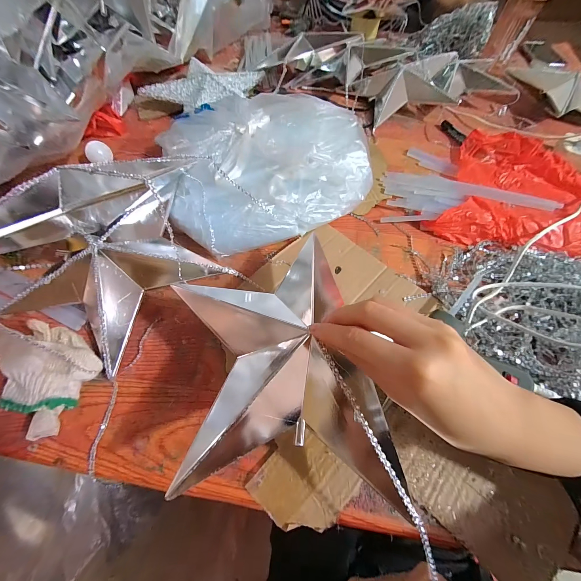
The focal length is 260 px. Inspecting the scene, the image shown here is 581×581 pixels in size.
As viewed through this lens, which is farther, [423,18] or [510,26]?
[423,18]

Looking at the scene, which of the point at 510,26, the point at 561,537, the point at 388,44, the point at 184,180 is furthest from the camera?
the point at 388,44

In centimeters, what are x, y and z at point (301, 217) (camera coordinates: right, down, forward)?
(1.5, -9.9, 35.5)

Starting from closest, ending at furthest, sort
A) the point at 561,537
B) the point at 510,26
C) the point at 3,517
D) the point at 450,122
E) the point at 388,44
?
the point at 561,537, the point at 3,517, the point at 450,122, the point at 510,26, the point at 388,44

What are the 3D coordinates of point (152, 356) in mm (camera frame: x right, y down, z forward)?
(-155, 74, 295)

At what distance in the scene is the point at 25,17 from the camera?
0.31 metres

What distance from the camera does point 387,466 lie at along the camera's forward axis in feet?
0.58

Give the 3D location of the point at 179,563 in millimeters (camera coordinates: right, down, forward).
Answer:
(-177, 435, 418)

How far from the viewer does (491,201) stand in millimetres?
419

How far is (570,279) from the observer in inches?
13.00

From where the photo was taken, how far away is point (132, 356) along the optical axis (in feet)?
0.97

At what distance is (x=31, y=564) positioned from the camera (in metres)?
0.37

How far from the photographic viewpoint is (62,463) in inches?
9.64

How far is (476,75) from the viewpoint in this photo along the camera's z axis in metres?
0.61

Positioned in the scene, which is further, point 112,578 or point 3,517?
point 3,517

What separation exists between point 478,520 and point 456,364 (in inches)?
7.79

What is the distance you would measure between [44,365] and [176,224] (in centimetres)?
20.6

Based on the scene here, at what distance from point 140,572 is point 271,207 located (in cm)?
55.1

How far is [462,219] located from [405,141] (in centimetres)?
25.2

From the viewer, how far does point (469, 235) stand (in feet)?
1.28

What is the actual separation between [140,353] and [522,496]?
0.40 metres

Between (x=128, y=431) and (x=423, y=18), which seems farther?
(x=423, y=18)

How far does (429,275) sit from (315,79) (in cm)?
57.8
